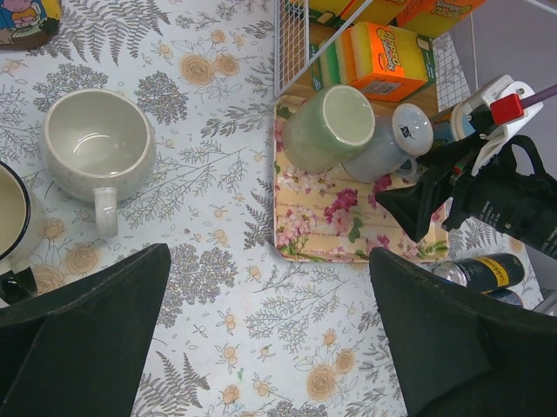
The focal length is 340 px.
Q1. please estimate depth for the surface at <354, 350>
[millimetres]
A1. 444

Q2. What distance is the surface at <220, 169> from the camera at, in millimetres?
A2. 404

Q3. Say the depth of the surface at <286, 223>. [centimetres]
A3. 42.6

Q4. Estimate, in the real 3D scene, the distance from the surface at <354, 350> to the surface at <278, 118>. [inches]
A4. 12.5

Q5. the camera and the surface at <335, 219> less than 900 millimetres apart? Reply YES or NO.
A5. YES

